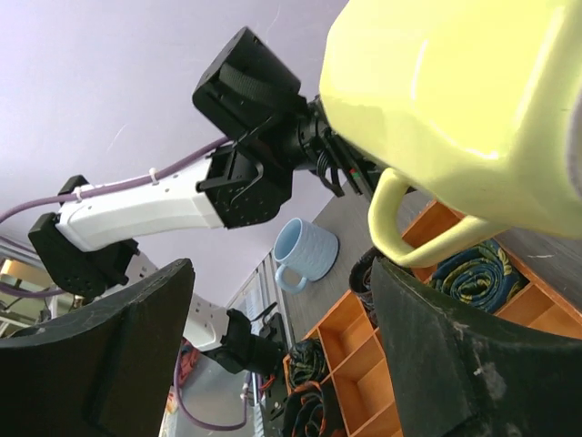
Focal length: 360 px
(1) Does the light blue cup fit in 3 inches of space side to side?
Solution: nope
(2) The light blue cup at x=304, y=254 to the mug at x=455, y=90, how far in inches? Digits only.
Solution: 22.3
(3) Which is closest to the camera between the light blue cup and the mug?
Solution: mug
